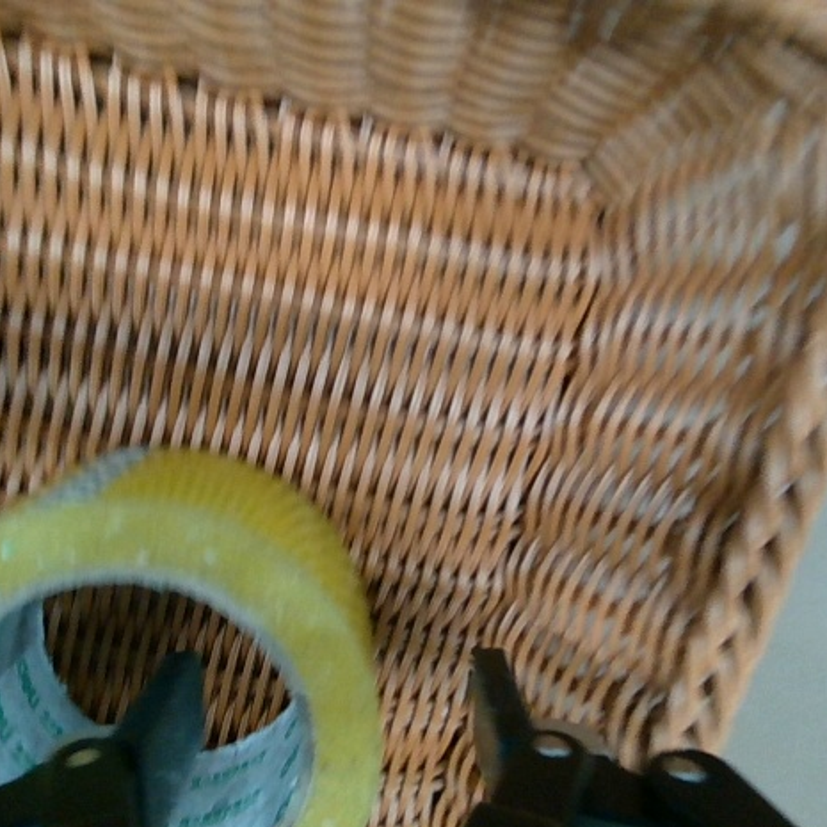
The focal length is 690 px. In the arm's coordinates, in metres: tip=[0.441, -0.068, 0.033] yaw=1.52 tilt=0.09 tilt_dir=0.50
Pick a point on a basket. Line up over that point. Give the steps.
Basket: at (431, 358)
Going straight down, the gripper lands at: (335, 680)
Gap right in the image ≈ 0.027 m
Gap up in the image ≈ 0.073 m
Image right, in the arm's axes = (cos(yaw), sin(yaw)) = (cos(1.52), sin(1.52)) = (0.051, 0.999)
Image up, in the arm's axes = (-sin(yaw), cos(yaw)) = (-0.999, 0.051)
Move = gap right * image right + gap up * image up = 0.027 * (0.051, 0.999) + 0.073 * (-0.999, 0.051) = (-0.072, 0.031) m
Target = tip + move = (0.441, -0.068) + (-0.072, 0.031) = (0.369, -0.037) m
Distance to move = sqrt((-0.072)^2 + 0.031^2) = 0.078 m
Lined up before moving (within 0.02 m)? 0.078 >= 0.02, so no
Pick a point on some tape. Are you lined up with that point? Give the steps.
Tape: at (191, 554)
Going straight down, the gripper lands at: (335, 680)
Gap right in the image ≈ -0.026 m
Gap up in the image ≈ 0.041 m
Image right, in the arm's axes = (cos(yaw), sin(yaw)) = (cos(1.52), sin(1.52)) = (0.051, 0.999)
Image up, in the arm's axes = (-sin(yaw), cos(yaw)) = (-0.999, 0.051)
Move = gap right * image right + gap up * image up = -0.026 * (0.051, 0.999) + 0.041 * (-0.999, 0.051) = (-0.042, -0.024) m
Target = tip + move = (0.441, -0.068) + (-0.042, -0.024) = (0.399, -0.092) m
Distance to move = sqrt((-0.042)^2 + (-0.024)^2) = 0.048 m
Lined up (within 0.02 m)? 0.048 >= 0.02, so no
